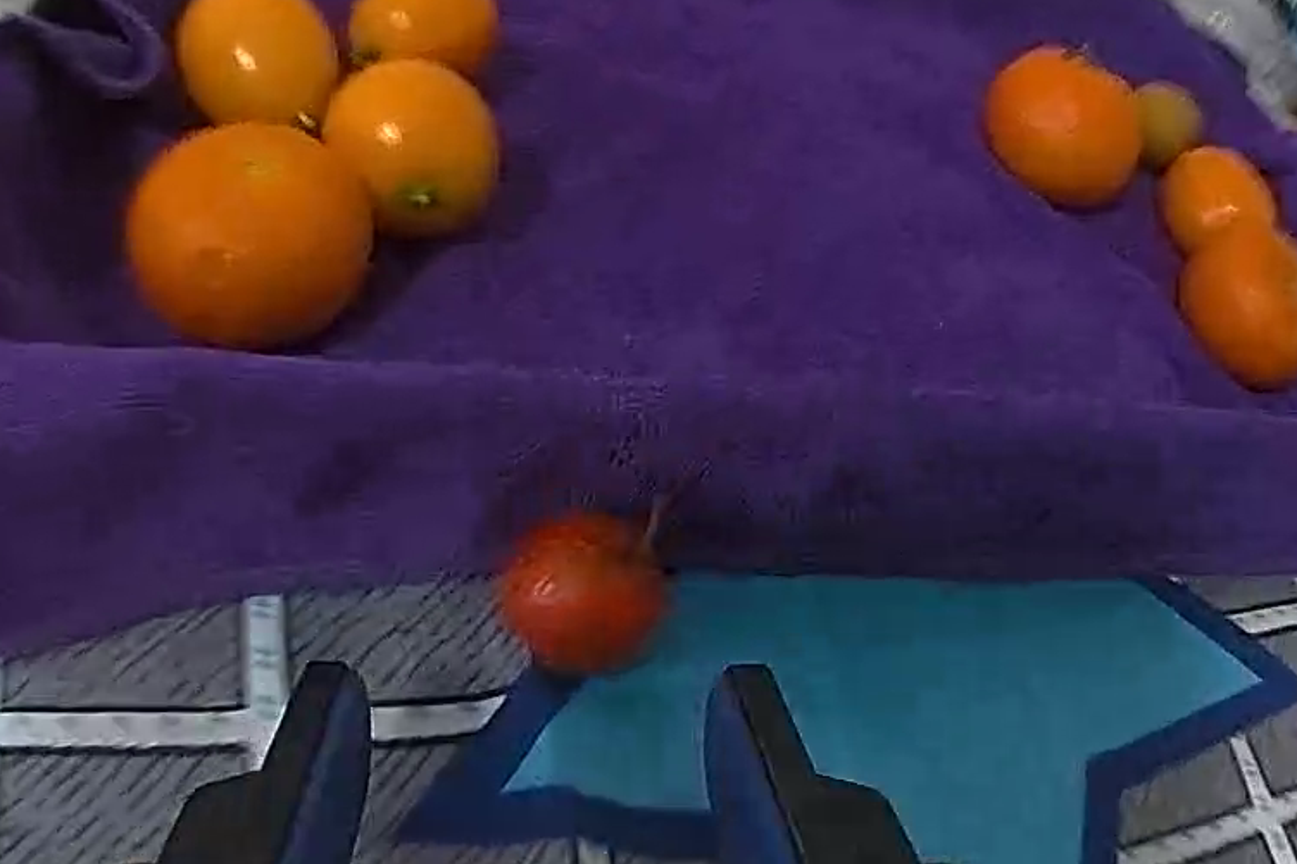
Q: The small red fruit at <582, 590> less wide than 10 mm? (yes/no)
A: no
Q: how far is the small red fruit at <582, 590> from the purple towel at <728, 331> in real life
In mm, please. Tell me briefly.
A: ~74 mm
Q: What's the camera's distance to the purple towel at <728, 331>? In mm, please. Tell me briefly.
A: The camera is 196 mm from the purple towel at <728, 331>.
